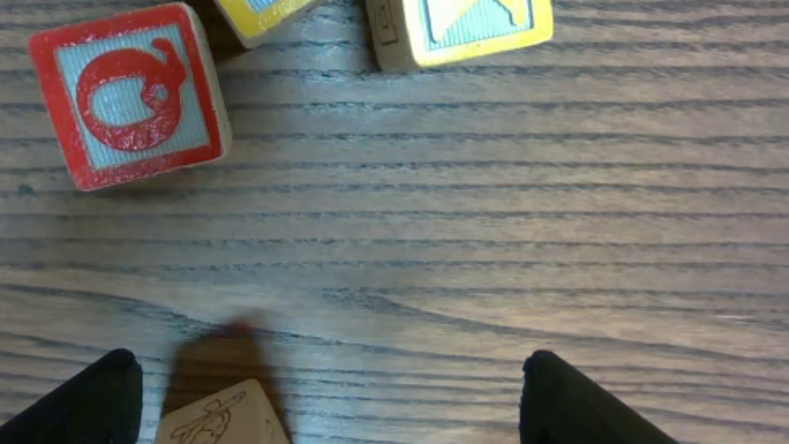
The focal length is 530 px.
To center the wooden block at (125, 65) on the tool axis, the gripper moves 3.5 centimetres to the left and 5.1 centimetres up.
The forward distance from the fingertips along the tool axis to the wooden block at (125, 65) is 2.5 centimetres.
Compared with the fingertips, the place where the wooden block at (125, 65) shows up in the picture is higher.
